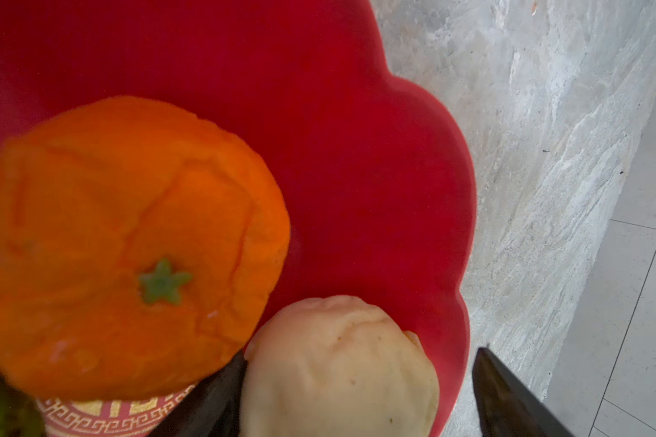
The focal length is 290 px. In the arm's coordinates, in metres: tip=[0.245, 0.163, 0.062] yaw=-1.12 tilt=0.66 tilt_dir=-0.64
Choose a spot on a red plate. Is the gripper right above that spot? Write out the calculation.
Red plate: at (223, 20)
Where the gripper would land: (362, 358)
Gap right in the image ≈ -0.033 m
Gap up in the image ≈ 0.095 m
Image right, in the arm's axes = (cos(yaw), sin(yaw)) = (cos(-1.12), sin(-1.12)) = (0.436, -0.900)
Image up, in the arm's axes = (-sin(yaw), cos(yaw)) = (0.900, 0.436)
Move = gap right × image right + gap up × image up = -0.033 × (0.436, -0.900) + 0.095 × (0.900, 0.436) = (0.071, 0.071) m
Target = tip + move = (0.245, 0.163) + (0.071, 0.071) = (0.316, 0.234) m
Distance to move = √(0.071² + 0.071²) = 0.100 m
Lined up (within 0.02 m)? 0.100 ≥ 0.02, so no
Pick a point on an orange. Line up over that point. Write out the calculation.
Orange: at (126, 187)
Where the gripper would land: (362, 358)
Gap right in the image ≈ -0.055 m
Gap up in the image ≈ 0.059 m
Image right, in the arm's axes = (cos(yaw), sin(yaw)) = (cos(-1.12), sin(-1.12)) = (0.436, -0.900)
Image up, in the arm's axes = (-sin(yaw), cos(yaw)) = (0.900, 0.436)
Move = gap right × image right + gap up × image up = -0.055 × (0.436, -0.900) + 0.059 × (0.900, 0.436) = (0.029, 0.075) m
Target = tip + move = (0.245, 0.163) + (0.029, 0.075) = (0.274, 0.238) m
Distance to move = √(0.029² + 0.075²) = 0.080 m
Lined up already (within 0.02 m)? 0.080 ≥ 0.02, so no
